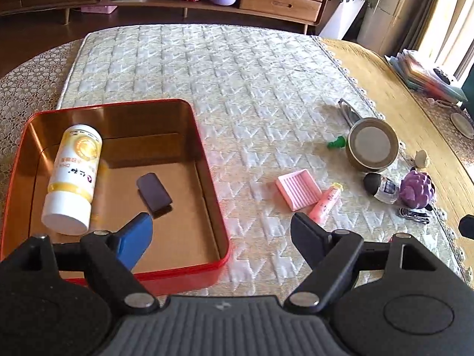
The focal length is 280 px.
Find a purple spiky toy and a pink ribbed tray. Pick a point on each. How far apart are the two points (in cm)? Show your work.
Purple spiky toy: pixel (416, 193), depth ≈ 29.6 cm
Pink ribbed tray: pixel (299, 188), depth ≈ 31.6 cm
Gap in the image plane ≈ 16.0 cm
Depth gap = 31.6 − 29.6 = 2.0 cm
Total distance = √(gap in the image plane² + depth gap²) = √(16.0² + 2.0²) = 16.1 cm
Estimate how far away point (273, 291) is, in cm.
23.5
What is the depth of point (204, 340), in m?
0.047
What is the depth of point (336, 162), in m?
0.357
